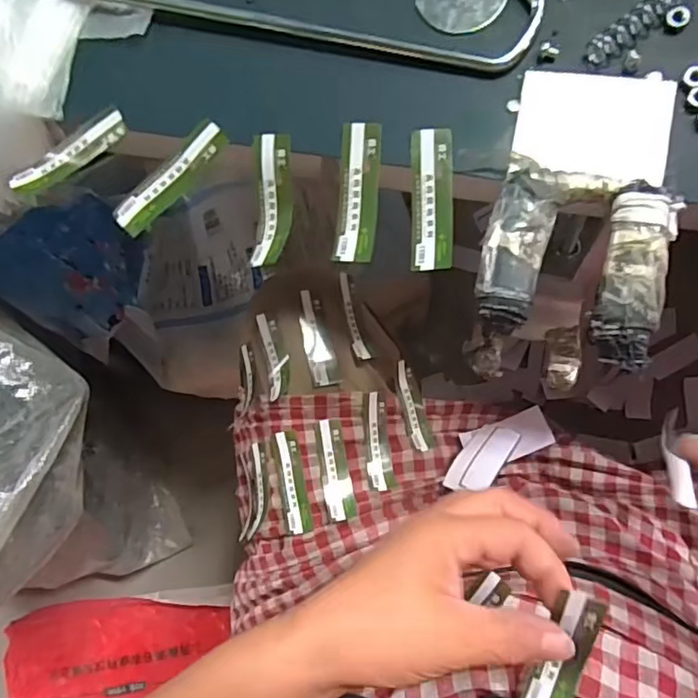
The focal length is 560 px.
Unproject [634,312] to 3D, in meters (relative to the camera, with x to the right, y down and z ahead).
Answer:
(0.120, -0.015, 0.232)

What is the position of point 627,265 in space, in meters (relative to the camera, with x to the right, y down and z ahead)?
(0.119, -0.034, 0.236)

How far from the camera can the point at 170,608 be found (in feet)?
2.756

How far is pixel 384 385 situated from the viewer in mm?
434

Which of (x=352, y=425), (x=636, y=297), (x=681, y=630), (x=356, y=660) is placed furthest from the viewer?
(x=352, y=425)

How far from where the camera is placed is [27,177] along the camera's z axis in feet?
1.105

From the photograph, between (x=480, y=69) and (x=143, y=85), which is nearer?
(x=480, y=69)

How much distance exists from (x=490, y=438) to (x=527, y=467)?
0.196 ft

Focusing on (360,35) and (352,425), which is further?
(352,425)

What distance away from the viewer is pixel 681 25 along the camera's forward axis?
28.0 centimetres

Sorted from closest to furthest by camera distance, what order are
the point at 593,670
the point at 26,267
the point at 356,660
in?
the point at 356,660 → the point at 593,670 → the point at 26,267

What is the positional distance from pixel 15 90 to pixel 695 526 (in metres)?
0.533

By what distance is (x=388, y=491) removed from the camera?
1.335ft

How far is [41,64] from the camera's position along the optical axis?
34.0 cm

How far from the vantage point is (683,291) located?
0.978 meters

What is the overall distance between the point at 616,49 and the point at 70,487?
53.7cm

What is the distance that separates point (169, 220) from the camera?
2.760 ft

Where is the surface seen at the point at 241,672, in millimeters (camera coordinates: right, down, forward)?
(-44, 134, 219)

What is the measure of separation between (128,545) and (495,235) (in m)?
0.760

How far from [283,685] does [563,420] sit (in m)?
0.685

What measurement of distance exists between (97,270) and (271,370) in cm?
37.7

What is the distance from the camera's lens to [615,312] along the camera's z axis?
23.5cm

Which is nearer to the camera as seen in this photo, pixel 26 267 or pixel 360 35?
pixel 360 35
